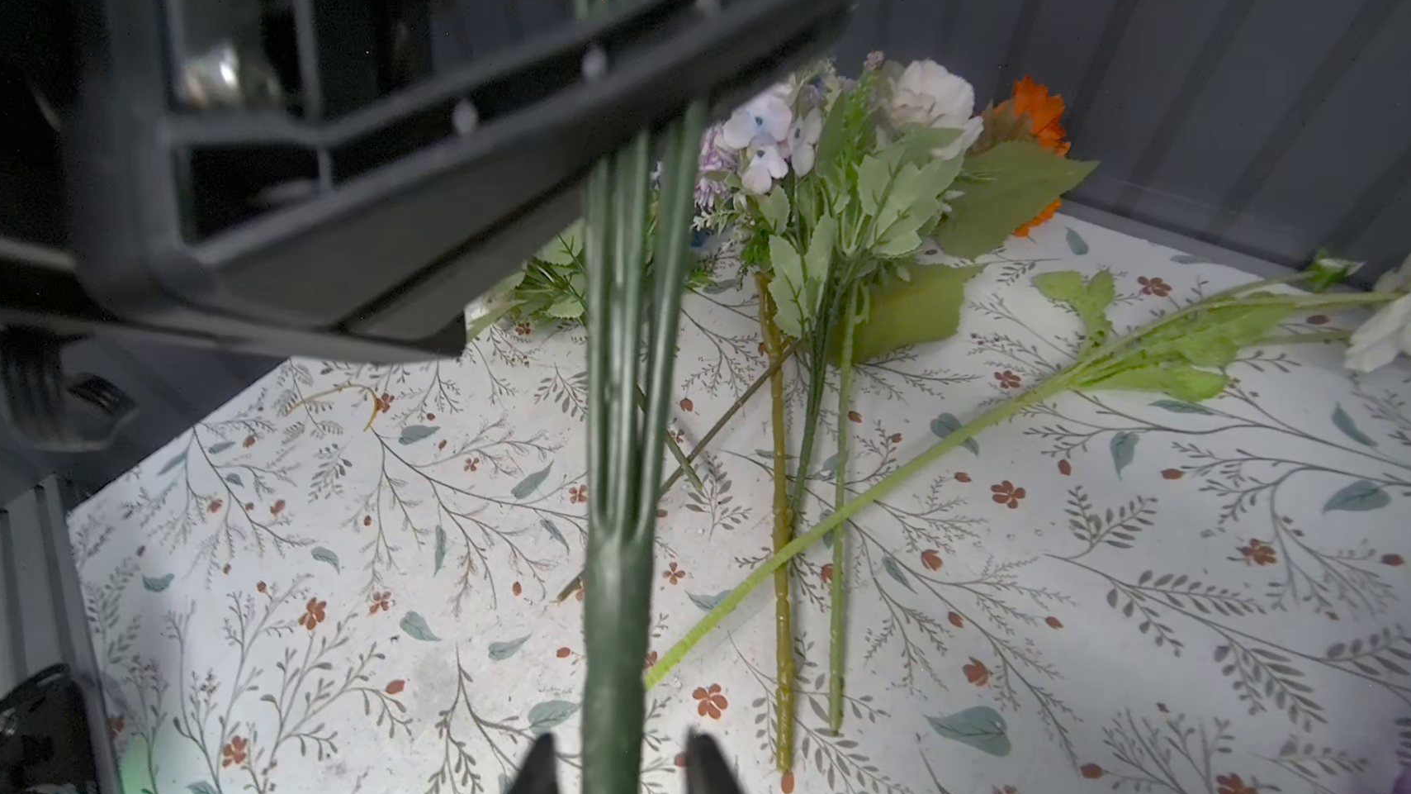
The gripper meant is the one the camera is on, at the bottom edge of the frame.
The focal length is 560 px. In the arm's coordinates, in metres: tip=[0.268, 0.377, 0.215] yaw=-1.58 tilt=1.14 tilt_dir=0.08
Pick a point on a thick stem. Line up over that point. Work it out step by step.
Thick stem: at (612, 652)
Spot straight below the gripper: (619, 765)
Gap right in the image ≈ 0.005 m
Gap up in the image ≈ 0.006 m
Image right, in the arm's axes = (cos(yaw), sin(yaw)) = (cos(-1.58), sin(-1.58)) = (-0.009, -1.000)
Image up, in the arm's axes = (-sin(yaw), cos(yaw)) = (1.000, -0.009)
Move = gap right · image right + gap up · image up = 0.005 · (-0.009, -1.000) + 0.006 · (1.000, -0.009) = (0.006, -0.005) m
New position = tip + move = (0.268, 0.377) + (0.006, -0.005) = (0.274, 0.372) m
Distance to move = √(0.006² + (-0.005)²) = 0.008 m
Lined up before the move (within 0.02 m)? 0.008 < 0.02, so yes
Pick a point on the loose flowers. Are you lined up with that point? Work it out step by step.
Loose flowers: at (783, 626)
Spot straight below the gripper: (619, 765)
Gap right in the image ≈ 0.051 m
Gap up in the image ≈ 0.088 m
Image right, in the arm's axes = (cos(yaw), sin(yaw)) = (cos(-1.58), sin(-1.58)) = (-0.009, -1.000)
Image up, in the arm's axes = (-sin(yaw), cos(yaw)) = (1.000, -0.009)
Move = gap right · image right + gap up · image up = 0.051 · (-0.009, -1.000) + 0.088 · (1.000, -0.009) = (0.088, -0.052) m
New position = tip + move = (0.268, 0.377) + (0.088, -0.052) = (0.356, 0.325) m
Distance to move = √(0.088² + (-0.052)²) = 0.102 m
Lined up (within 0.02 m)? 0.102 ≥ 0.02, so no
